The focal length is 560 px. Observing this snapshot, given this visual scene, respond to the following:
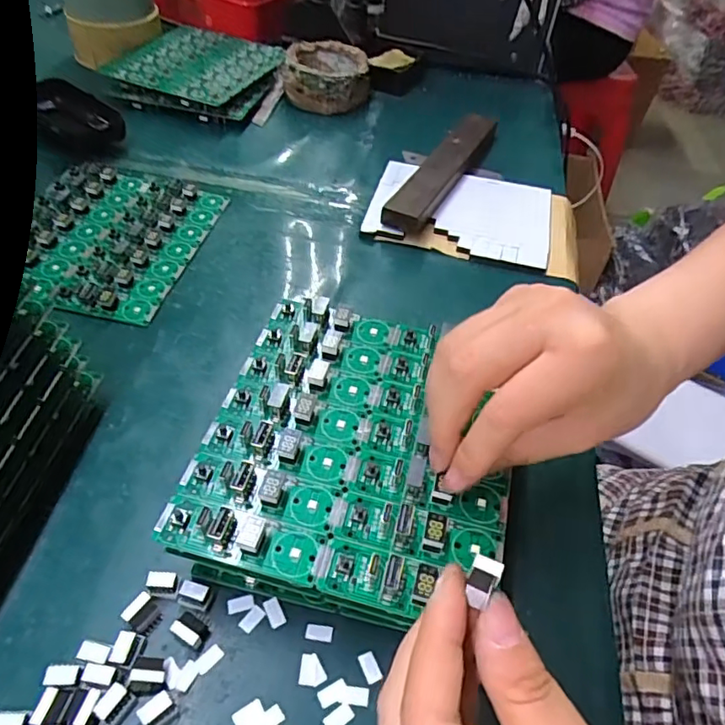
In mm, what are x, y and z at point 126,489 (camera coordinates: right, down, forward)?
(-117, 63, 279)

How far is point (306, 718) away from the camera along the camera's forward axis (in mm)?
220

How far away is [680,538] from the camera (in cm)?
31.0

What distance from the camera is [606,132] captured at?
151.0 centimetres

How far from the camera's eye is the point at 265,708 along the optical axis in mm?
221

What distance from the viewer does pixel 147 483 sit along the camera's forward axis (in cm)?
28.1

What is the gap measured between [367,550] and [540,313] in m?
0.116

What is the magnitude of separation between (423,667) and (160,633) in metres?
0.137

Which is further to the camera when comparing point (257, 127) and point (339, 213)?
point (257, 127)

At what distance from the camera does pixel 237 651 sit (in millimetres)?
234

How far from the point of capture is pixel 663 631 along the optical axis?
0.273m

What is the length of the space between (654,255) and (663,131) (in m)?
1.366

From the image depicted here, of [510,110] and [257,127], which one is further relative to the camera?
[510,110]

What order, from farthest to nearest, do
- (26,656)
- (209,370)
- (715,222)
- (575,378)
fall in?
(715,222), (209,370), (26,656), (575,378)

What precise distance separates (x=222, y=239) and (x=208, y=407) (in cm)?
15.4

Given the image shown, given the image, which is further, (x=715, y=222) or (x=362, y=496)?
(x=715, y=222)

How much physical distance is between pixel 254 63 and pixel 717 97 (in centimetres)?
249.3

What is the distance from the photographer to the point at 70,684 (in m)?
0.215

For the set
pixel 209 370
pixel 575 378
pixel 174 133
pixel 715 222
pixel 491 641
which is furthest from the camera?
pixel 715 222

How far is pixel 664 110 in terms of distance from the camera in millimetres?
2290

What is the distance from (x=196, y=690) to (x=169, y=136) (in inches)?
17.60

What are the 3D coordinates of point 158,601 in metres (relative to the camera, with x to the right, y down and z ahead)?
(-0.089, 0.104, 0.243)

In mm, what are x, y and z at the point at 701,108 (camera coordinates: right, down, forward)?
(1411, -1057, 2327)
